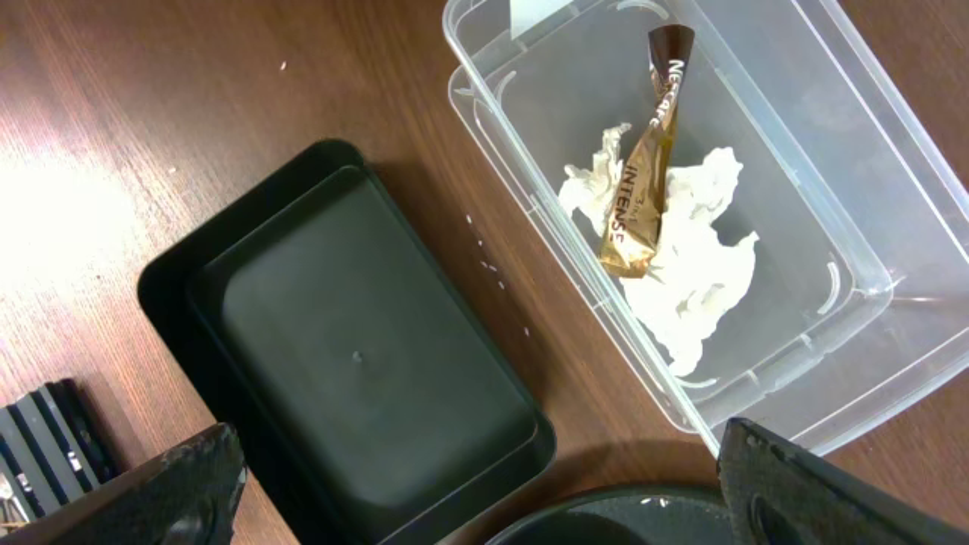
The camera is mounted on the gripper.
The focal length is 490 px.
### With columns numbered from the right edge, is the column shift that would bring the shallow black tray @ [330, 347] to the centre negative or positive?
Negative

### Is it false that the shallow black tray @ [330, 347] sits left of the photo's centre?
No

### If I push the white tissue @ [694, 285] from its left side, will it move toward the centre or away from the centre of the photo?
Away from the centre

